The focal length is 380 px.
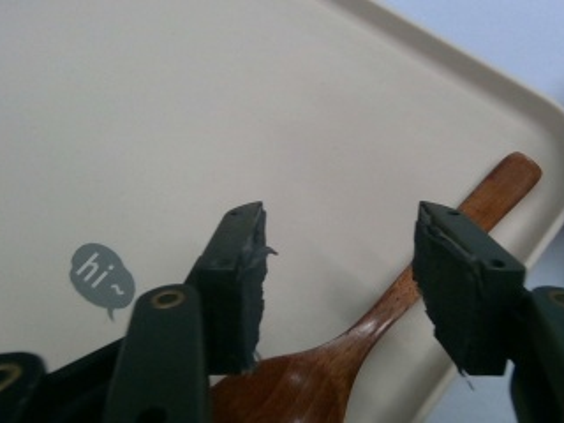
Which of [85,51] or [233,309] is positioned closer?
[233,309]

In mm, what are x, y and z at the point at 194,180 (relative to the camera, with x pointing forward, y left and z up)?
(168, 37, 13)

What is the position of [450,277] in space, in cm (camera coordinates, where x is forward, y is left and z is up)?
(7.7, -3.5, -1.4)

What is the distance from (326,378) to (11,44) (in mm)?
233

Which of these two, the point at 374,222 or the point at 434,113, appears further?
the point at 434,113

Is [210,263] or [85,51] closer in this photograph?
[210,263]

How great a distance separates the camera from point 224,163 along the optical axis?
171 mm

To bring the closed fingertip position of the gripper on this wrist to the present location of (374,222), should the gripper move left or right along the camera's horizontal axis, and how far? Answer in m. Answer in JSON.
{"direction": "right", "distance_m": 0.021}

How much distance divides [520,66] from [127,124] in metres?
0.197

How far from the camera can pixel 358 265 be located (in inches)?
5.74

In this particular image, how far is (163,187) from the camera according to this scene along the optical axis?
0.549ft

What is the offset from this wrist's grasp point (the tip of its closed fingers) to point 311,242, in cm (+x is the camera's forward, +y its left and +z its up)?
(4.0, 0.5, -0.6)

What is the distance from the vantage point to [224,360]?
3.04 inches

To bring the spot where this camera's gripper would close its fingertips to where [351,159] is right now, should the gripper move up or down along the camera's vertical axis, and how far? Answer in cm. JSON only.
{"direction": "up", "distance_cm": 2.9}

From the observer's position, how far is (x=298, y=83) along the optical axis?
18.8cm

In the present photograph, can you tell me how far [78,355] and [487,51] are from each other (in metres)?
0.230

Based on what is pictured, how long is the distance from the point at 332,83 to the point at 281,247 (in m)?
0.088

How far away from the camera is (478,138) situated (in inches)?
6.57

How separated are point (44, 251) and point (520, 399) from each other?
166mm

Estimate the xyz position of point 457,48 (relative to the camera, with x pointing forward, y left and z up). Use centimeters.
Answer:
(17.7, -8.4, 7.8)

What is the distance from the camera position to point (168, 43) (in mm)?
207

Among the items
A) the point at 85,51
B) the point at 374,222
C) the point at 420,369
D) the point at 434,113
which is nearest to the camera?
the point at 420,369

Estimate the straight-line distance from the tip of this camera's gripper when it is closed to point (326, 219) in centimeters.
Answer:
4.4

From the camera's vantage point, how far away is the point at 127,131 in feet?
0.598

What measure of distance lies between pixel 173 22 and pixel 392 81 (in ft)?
0.407

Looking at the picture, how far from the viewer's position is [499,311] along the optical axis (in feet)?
0.221

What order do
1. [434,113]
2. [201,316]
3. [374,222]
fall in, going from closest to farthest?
[201,316] < [374,222] < [434,113]
